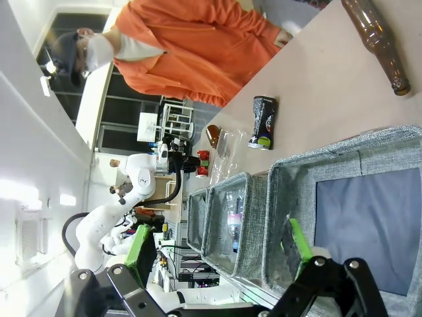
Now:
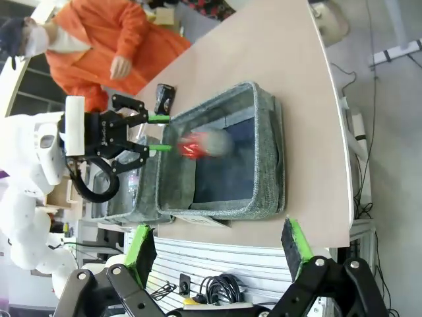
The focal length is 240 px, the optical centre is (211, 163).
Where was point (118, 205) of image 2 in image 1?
[215, 243]
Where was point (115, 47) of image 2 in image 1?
[191, 47]
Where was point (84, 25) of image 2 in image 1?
[149, 27]
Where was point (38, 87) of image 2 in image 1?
[127, 89]
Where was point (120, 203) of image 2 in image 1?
[218, 242]
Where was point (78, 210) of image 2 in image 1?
[177, 213]
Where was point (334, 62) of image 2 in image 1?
out of view
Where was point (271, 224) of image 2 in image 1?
out of view
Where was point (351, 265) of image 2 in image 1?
on the gripper
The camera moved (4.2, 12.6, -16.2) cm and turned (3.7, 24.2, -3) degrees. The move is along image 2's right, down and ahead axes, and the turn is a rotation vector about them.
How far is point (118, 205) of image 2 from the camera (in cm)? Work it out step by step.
Match in image 1: (215, 243)
Lens distortion: too large to triangulate
Estimated depth ~ 78.9 cm
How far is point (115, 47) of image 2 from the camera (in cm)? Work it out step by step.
Match in image 1: (191, 47)
Lens distortion: too large to triangulate
Estimated depth ~ 90.6 cm
